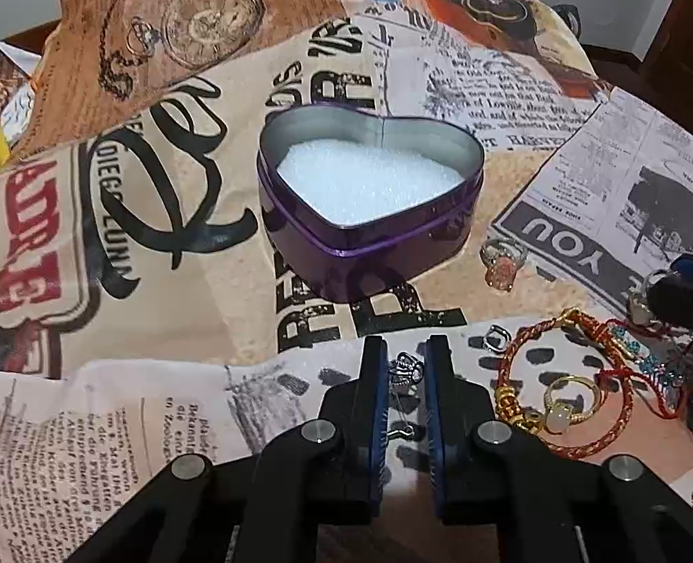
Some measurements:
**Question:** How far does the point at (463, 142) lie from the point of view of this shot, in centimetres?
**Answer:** 18.4 cm

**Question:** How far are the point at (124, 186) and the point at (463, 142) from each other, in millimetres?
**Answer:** 177 mm

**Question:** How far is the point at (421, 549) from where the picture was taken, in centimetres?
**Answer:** 9.2 cm

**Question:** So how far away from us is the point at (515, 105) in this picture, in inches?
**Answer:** 10.1 in

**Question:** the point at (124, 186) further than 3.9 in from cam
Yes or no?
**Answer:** Yes

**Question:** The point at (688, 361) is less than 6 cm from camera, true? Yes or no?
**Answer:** No

